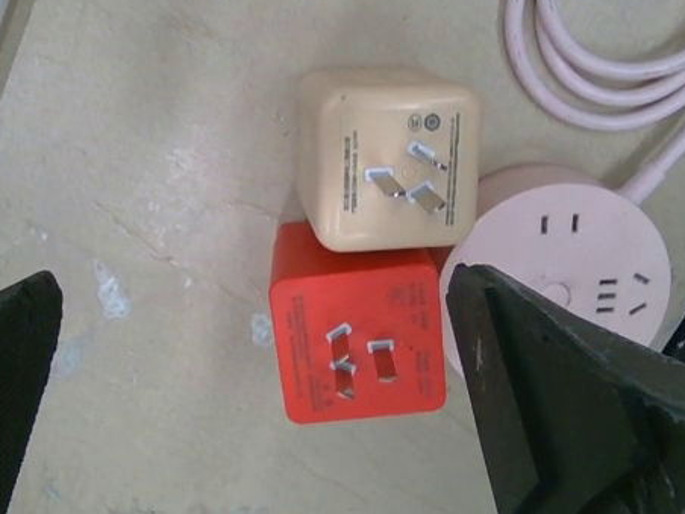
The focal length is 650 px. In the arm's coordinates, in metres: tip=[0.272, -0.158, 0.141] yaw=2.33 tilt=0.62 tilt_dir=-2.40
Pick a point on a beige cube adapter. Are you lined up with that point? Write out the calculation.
Beige cube adapter: pixel (391, 122)
Going straight down, the gripper lands at: (275, 158)
Gap right in the image ≈ 0.039 m
Gap up in the image ≈ 0.025 m
Image right, in the arm's axes = (cos(yaw), sin(yaw)) = (cos(2.33), sin(2.33)) = (-0.688, 0.725)
Image up, in the arm's axes = (-sin(yaw), cos(yaw)) = (-0.725, -0.688)
Move = gap right × image right + gap up × image up = 0.039 × (-0.688, 0.725) + 0.025 × (-0.725, -0.688) = (-0.045, 0.011) m
Goal = tip + move = (0.272, -0.158) + (-0.045, 0.011) = (0.227, -0.147) m
Distance to move = √((-0.045)² + 0.011²) = 0.046 m
Lined up (within 0.02 m)? 0.046 ≥ 0.02, so no
